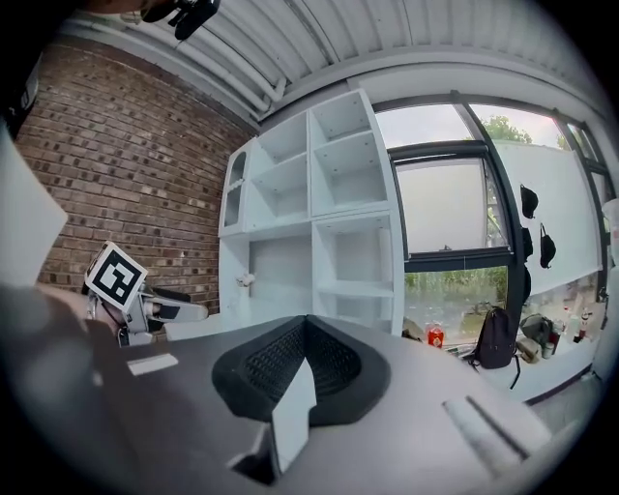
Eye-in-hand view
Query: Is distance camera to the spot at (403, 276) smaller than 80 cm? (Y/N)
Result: Y.
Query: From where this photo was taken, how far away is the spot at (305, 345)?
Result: Around 10.0 cm.
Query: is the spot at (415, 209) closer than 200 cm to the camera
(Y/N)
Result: Y.
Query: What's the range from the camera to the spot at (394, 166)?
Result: Around 96.2 cm.
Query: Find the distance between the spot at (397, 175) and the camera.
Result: Around 93.3 cm.
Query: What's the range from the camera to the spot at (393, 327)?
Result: Around 36.1 cm.
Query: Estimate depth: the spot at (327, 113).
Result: Around 61.8 cm.
